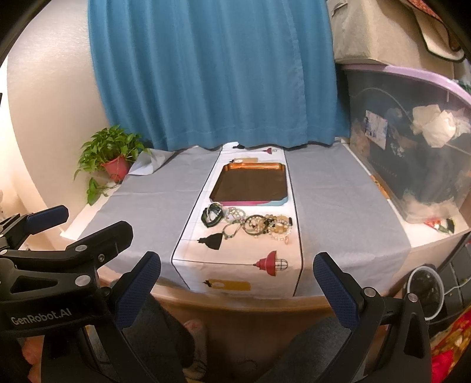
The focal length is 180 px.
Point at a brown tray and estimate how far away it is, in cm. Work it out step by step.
Position in the image: (246, 184)
Edges: (215, 184), (286, 184)
Size in pixels = 286 − 215 = 71 px
Real size ≈ 25.8 cm
Distance from the camera = focal length × real size / size in pixels = 180 × 25.8 / 71 = 65.4 cm
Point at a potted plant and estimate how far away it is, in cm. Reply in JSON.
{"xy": [112, 150], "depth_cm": 73.8}
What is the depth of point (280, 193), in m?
0.582
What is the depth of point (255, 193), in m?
0.603
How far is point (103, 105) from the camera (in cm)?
76.6
